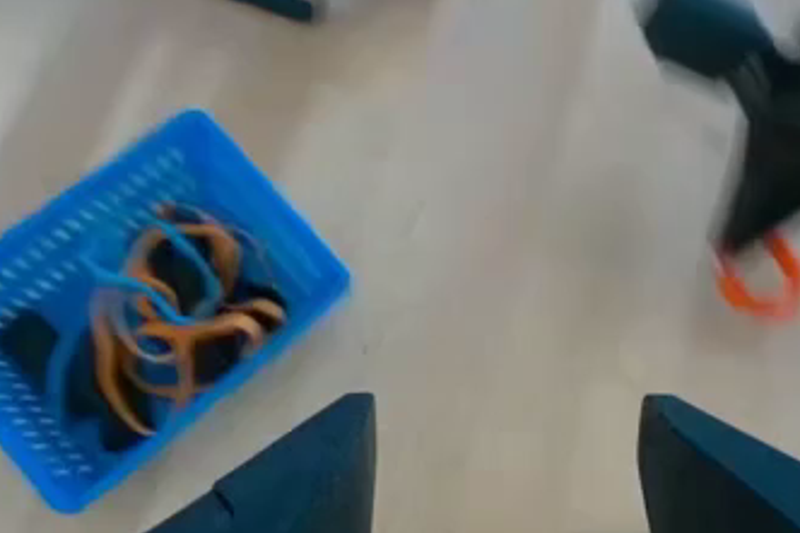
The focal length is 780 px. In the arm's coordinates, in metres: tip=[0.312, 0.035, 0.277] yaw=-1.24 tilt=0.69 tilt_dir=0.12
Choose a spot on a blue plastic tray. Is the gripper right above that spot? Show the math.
Blue plastic tray: pixel (189, 165)
Spot straight below the gripper: (360, 521)
Offset right in the image: about -0.091 m
Offset up in the image: about 0.167 m
Image right, in the arm's axes = (cos(yaw), sin(yaw)) = (cos(-1.24), sin(-1.24)) = (0.325, -0.946)
Image up, in the arm's axes = (-sin(yaw), cos(yaw)) = (0.946, 0.325)
Move = offset right * image right + offset up * image up = -0.091 * (0.325, -0.946) + 0.167 * (0.946, 0.325) = (0.128, 0.140) m
Target = tip + move = (0.312, 0.035) + (0.128, 0.140) = (0.440, 0.175) m
Distance to move = sqrt(0.128^2 + 0.140^2) = 0.190 m
Lined up (within 0.02 m)? 0.190 >= 0.02, so no
